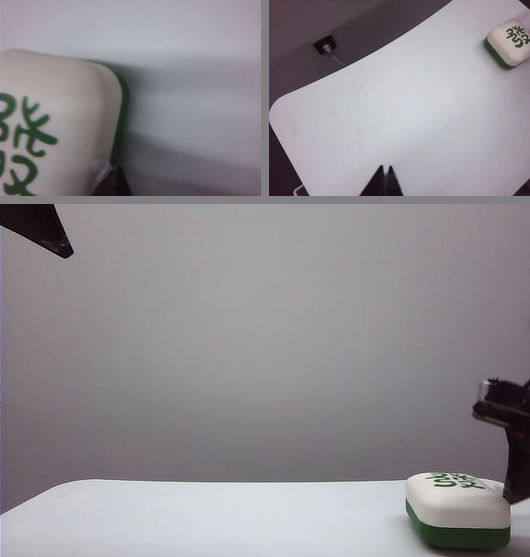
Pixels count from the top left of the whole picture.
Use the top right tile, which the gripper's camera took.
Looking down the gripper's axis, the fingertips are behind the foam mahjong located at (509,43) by 14.6 in.
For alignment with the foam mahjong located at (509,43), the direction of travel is right.
